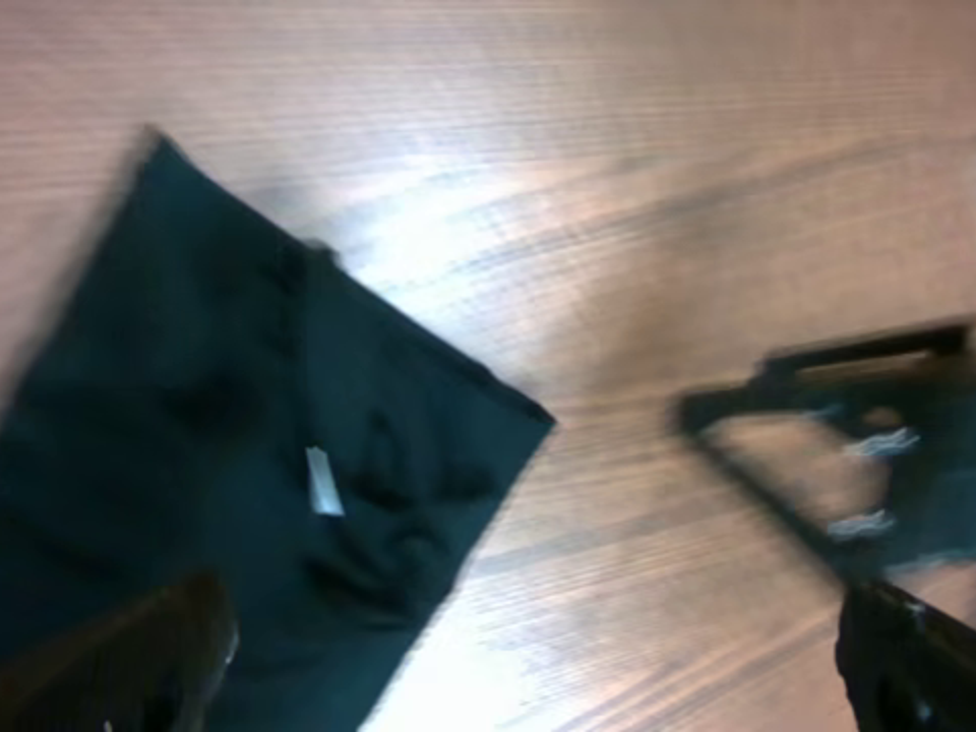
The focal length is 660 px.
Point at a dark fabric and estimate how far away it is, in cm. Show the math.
Pixel: (224, 358)
Opposite edges: (10, 406), (405, 652)
Apparent span = √((405 - 10)² + (652 - 406)²) = 465 px
Physical span ≈ 20.3 cm
Distance = focal length × physical span / apparent span = 660 × 20.3 / 465 = 28.8 cm
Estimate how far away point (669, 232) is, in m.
0.357
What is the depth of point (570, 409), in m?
0.346
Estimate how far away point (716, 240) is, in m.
0.366
